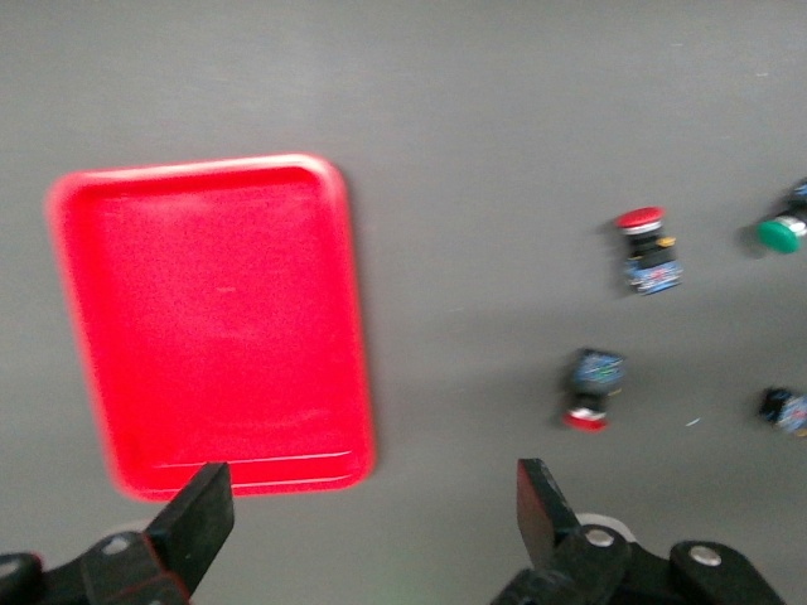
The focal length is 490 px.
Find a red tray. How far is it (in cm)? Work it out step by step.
Position in the image: (208, 274)
Edge pixels: (80, 343), (359, 314)
Apparent size = sqrt((359 - 80)^2 + (343 - 314)^2) = 281 px
Physical size ≈ 27.0 cm
Distance from the camera = focal length * physical size / apparent size = 490 * 27.0 / 281 = 47.1 cm
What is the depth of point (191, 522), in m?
0.123
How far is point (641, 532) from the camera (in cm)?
54.1
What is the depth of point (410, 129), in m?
0.448
